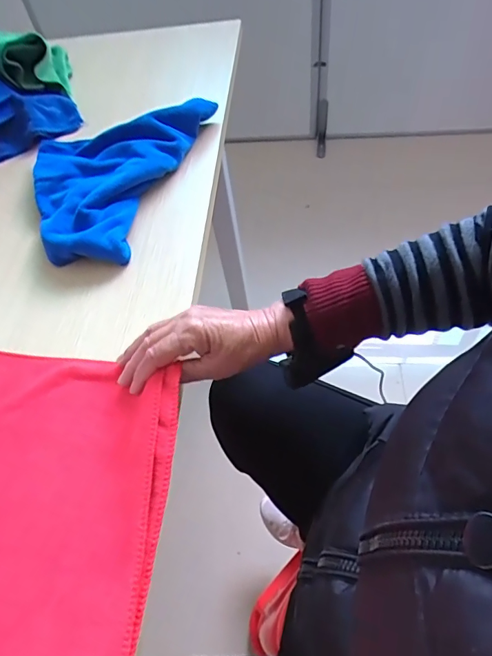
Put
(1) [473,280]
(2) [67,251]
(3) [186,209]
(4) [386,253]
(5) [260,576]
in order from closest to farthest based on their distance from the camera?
(1) [473,280] → (4) [386,253] → (2) [67,251] → (3) [186,209] → (5) [260,576]

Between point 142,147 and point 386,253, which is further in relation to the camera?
point 142,147

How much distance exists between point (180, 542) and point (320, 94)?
82.50 inches

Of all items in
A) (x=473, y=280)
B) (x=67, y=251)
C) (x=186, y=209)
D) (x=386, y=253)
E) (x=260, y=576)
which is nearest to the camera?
(x=473, y=280)

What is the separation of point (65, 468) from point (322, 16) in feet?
6.394

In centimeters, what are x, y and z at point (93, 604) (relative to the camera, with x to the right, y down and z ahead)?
(-11.1, 20.0, 31.0)

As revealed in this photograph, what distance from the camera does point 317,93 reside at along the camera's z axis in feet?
6.972

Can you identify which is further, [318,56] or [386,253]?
[318,56]

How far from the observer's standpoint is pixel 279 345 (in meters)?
0.379

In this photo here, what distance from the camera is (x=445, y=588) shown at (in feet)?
0.478

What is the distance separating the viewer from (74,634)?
0.301 metres

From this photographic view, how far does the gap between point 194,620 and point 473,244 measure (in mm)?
976

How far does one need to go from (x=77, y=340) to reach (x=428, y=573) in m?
0.405

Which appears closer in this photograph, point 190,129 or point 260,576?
point 190,129

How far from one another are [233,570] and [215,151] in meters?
0.910

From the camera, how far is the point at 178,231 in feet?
1.812

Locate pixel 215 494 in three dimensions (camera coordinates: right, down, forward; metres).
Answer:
(-0.075, 0.406, 1.044)

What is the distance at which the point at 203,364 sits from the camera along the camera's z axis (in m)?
0.369

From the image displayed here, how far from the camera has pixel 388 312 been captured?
37.2 centimetres

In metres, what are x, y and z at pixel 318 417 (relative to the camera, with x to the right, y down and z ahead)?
(0.094, 0.116, 0.552)

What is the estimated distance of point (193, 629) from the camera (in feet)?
3.052

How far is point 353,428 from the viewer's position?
540 mm

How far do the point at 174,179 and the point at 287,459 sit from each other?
429 mm
